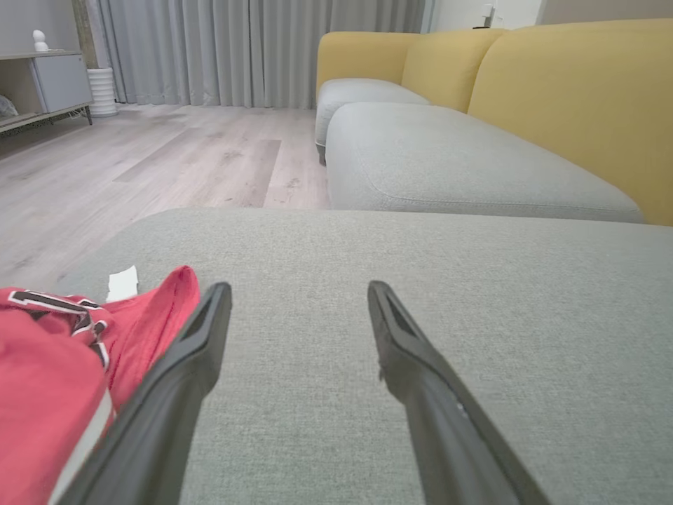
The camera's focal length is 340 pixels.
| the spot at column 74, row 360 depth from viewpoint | 6.5 inches |
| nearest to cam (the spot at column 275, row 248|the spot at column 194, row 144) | the spot at column 275, row 248 |
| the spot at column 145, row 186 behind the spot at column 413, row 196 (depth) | 32.4 inches |
